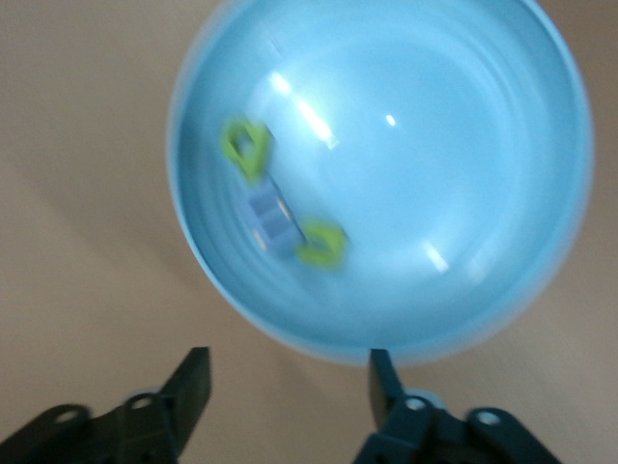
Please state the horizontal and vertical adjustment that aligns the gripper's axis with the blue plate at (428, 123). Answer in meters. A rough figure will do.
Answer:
0.07 m to the right, 0.12 m up
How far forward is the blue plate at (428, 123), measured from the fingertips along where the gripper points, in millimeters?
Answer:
40 mm
